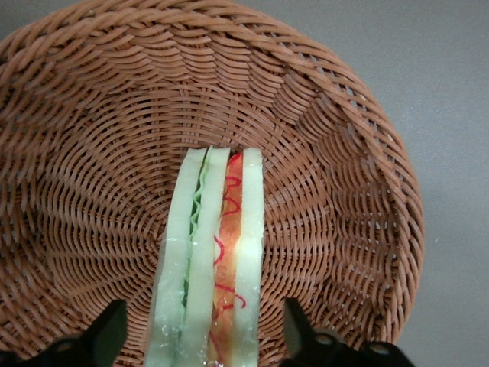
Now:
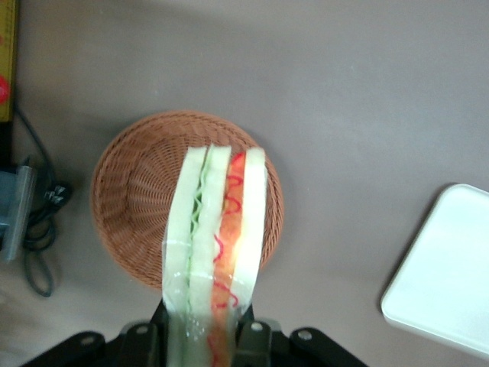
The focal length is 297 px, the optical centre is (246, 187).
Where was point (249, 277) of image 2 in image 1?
moved
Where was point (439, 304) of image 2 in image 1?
out of view
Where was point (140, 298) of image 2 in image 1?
out of view
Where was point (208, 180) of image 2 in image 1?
moved
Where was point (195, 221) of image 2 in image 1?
moved
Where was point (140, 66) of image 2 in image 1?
out of view
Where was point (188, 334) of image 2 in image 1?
out of view
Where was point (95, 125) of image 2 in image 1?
out of view
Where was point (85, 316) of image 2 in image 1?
out of view
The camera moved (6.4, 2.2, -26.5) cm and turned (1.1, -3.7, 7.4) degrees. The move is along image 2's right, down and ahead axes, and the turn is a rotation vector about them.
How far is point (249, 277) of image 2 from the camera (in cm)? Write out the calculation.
Match in image 1: it moved, so can't triangulate
Depth by eye ≈ 13.7 cm
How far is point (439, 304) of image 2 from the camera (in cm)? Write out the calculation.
Match in image 1: out of view, so can't triangulate
Depth by eye ≈ 51.5 cm
